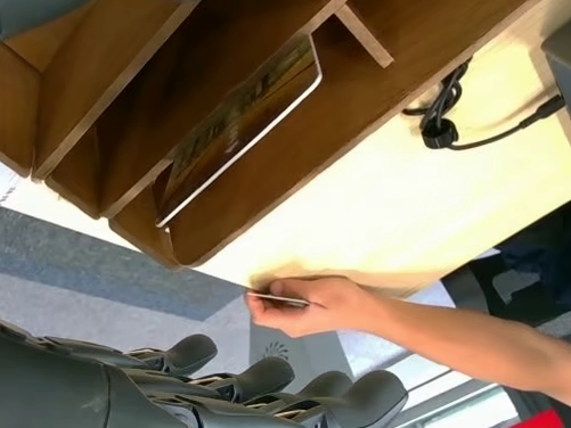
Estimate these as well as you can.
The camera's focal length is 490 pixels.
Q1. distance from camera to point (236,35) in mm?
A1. Around 154 mm

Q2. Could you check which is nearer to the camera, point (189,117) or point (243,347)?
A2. Point (189,117)

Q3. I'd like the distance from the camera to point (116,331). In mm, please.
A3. Around 1870 mm

